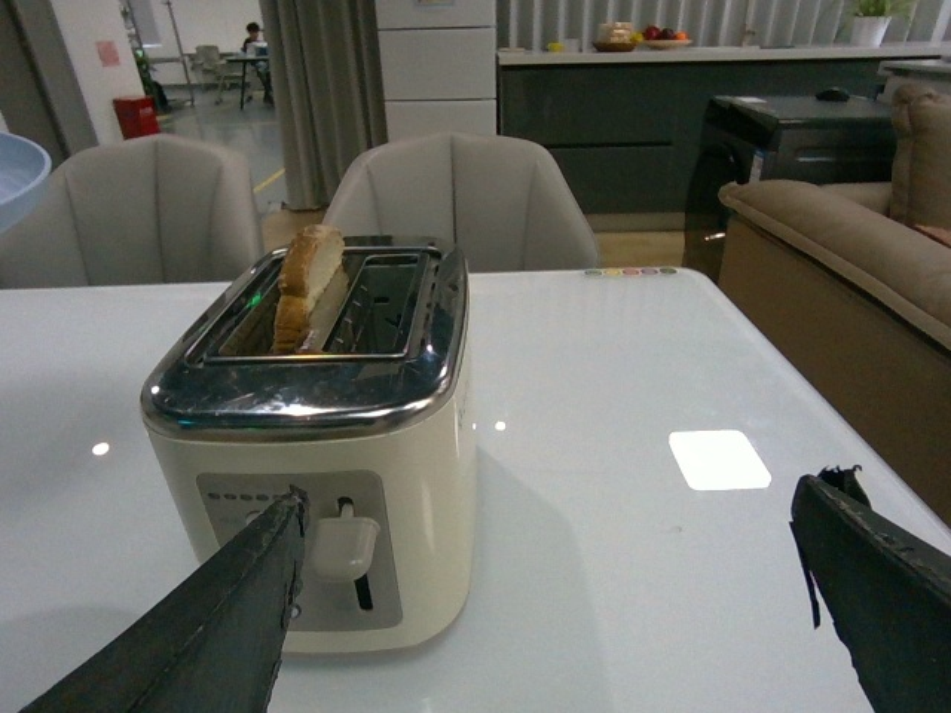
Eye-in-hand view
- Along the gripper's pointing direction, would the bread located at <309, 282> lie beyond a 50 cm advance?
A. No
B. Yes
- A.
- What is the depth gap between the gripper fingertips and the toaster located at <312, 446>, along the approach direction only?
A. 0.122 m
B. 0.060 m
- A.
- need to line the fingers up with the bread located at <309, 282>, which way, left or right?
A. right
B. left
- B.
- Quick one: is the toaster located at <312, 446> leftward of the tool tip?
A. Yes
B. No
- A.
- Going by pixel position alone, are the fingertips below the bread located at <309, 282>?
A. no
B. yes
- B.
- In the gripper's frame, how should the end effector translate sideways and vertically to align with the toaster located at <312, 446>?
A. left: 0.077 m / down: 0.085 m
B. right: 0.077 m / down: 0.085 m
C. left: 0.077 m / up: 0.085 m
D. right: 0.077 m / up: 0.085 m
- A.
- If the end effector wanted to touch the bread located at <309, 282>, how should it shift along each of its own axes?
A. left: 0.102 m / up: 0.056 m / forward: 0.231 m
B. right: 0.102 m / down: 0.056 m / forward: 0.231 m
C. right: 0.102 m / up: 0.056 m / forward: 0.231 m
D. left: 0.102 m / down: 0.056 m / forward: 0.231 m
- D.
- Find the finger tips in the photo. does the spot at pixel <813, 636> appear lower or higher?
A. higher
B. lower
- B.
